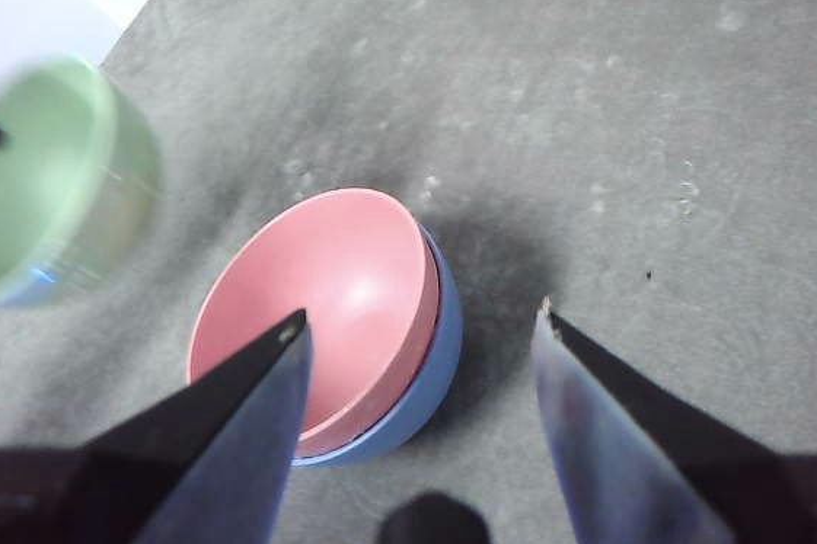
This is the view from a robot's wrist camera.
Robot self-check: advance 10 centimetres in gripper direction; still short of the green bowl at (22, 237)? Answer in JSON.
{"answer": true}

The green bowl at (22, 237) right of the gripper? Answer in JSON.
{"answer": false}

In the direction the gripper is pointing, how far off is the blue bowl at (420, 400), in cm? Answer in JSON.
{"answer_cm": 14.8}

